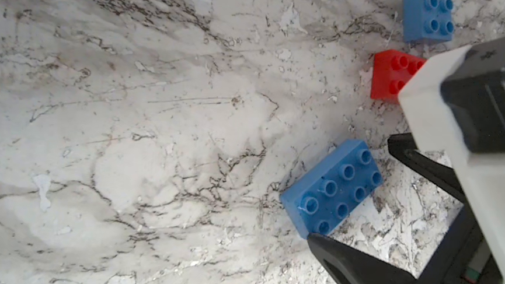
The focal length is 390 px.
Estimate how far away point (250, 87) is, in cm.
24.0
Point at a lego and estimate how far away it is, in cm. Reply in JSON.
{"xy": [331, 186], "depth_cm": 23.4}
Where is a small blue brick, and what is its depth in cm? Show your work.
Location: (428, 16)
Opposite edges: (403, 18), (452, 16)
Apparent size = sqrt((452 - 403)^2 + (18 - 16)^2) = 49 px
Physical size ≈ 3.8 cm
Depth = focal length * physical size / apparent size = 390 * 3.8 / 49 = 30.2 cm
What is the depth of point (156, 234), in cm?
21.4
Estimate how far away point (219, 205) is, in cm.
23.1
